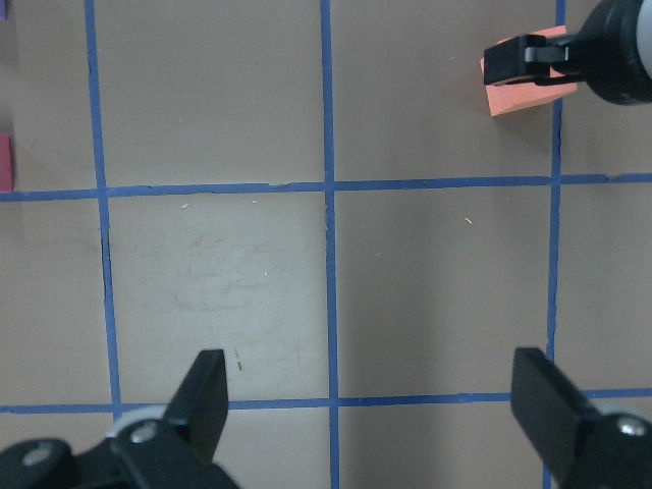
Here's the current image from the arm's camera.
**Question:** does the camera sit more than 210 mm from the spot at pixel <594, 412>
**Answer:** No.

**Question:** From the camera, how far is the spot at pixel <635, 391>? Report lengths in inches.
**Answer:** About 20.9 in from the camera.

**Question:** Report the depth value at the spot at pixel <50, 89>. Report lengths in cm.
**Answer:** Estimated at 48.9 cm.

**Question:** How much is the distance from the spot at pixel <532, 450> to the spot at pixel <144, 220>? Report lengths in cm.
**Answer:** Around 50.0 cm.

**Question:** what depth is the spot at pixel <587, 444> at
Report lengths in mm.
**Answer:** Around 96 mm.

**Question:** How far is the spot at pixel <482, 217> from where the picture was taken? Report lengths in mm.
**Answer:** It's 508 mm away.

